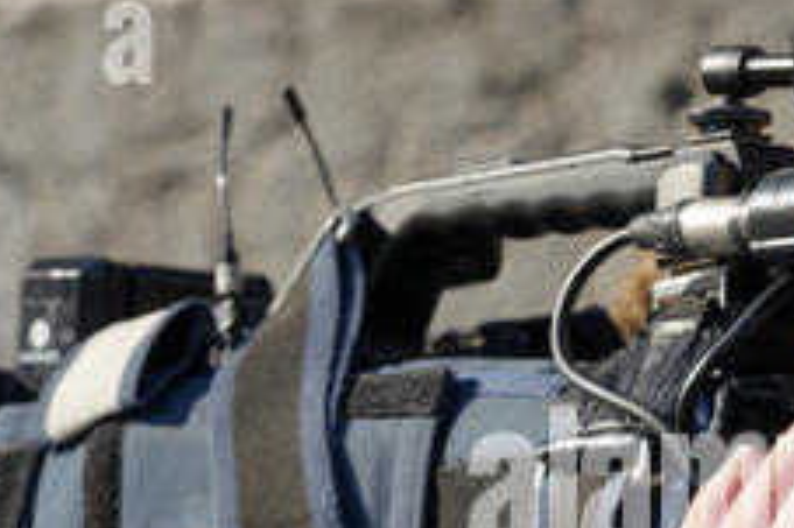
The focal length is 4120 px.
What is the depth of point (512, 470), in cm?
160.5
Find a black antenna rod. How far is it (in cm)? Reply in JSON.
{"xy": [225, 246], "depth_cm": 184.4}
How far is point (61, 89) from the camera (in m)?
2.43
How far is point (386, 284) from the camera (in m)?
1.76
